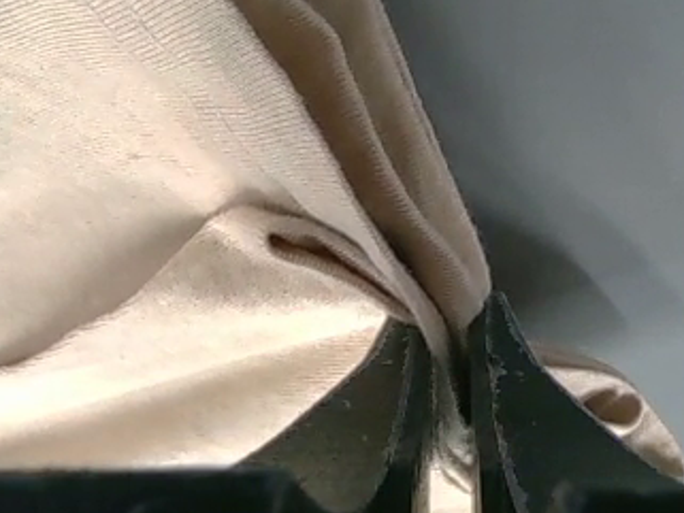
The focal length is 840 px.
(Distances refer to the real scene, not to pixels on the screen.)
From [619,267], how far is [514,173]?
0.038 m

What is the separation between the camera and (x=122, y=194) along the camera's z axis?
147 mm

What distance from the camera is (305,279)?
0.144m

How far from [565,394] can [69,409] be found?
0.137m

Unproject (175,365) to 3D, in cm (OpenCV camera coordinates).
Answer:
(-3.2, 2.1, 17.6)

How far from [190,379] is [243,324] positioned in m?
0.030

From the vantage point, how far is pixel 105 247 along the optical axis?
157 mm

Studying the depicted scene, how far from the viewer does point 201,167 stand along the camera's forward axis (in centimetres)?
13.6

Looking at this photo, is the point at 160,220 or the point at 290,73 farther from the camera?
the point at 160,220

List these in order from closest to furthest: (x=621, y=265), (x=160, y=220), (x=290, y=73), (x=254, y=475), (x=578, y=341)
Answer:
(x=254, y=475) < (x=290, y=73) < (x=160, y=220) < (x=621, y=265) < (x=578, y=341)

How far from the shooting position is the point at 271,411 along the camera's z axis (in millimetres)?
179

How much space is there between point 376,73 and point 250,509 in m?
0.096

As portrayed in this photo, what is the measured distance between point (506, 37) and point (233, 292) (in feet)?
0.211

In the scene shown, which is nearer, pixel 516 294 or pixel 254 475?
pixel 254 475

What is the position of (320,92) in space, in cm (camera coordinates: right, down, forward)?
(-0.3, -2.3, 11.6)

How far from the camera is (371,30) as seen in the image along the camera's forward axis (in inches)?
4.81

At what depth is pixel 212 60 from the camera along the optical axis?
112 mm

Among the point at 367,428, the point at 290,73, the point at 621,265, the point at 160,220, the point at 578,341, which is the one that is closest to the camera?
the point at 367,428

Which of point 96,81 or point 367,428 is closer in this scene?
point 367,428

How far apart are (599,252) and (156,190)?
0.092 m

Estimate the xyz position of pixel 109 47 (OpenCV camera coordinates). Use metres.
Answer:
(-0.032, -0.029, 0.119)

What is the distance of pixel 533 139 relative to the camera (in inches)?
6.01

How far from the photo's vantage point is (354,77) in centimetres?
12.3
